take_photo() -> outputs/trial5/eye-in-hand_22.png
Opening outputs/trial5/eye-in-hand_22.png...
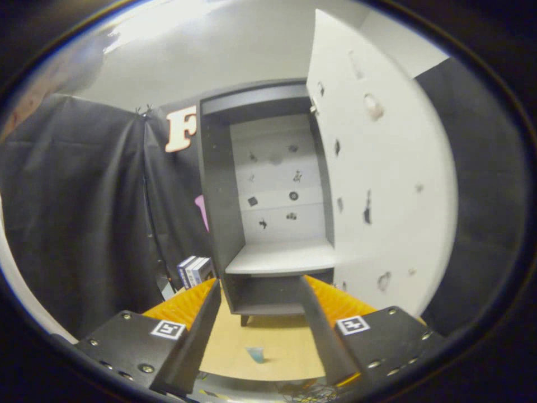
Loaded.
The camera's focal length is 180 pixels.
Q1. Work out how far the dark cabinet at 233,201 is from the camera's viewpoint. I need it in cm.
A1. 69.9 cm

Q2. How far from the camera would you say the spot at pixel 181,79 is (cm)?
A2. 98.5 cm

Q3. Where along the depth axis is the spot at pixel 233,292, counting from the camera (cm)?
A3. 53.9 cm

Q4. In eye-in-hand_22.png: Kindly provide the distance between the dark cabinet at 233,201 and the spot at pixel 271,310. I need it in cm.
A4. 48.1 cm

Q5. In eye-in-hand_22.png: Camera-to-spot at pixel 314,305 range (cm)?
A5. 9.7 cm

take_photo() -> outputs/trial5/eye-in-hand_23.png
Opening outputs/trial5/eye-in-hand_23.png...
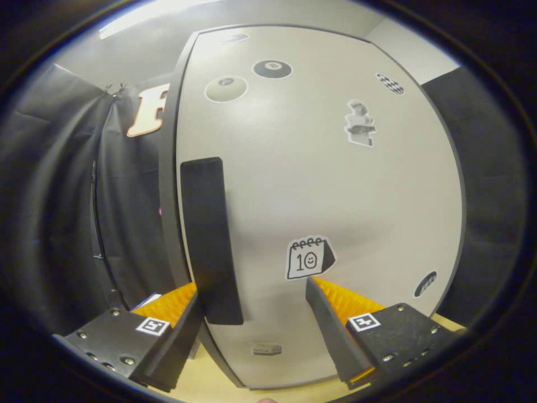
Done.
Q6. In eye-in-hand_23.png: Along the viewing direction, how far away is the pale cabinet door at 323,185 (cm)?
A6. 14.4 cm

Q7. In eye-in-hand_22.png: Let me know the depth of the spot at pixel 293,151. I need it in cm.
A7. 73.9 cm

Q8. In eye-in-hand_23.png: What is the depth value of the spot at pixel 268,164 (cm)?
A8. 14.3 cm

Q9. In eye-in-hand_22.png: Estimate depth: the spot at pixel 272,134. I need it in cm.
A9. 74.8 cm

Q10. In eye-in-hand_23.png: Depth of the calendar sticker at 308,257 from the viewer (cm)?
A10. 13.9 cm

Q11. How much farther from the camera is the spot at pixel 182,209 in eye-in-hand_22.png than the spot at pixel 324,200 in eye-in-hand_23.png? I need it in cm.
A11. 82.6 cm

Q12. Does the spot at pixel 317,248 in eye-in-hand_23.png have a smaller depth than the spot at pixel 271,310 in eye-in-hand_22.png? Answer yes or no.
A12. yes

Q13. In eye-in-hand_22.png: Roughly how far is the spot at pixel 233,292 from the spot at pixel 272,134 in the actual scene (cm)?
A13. 72.7 cm

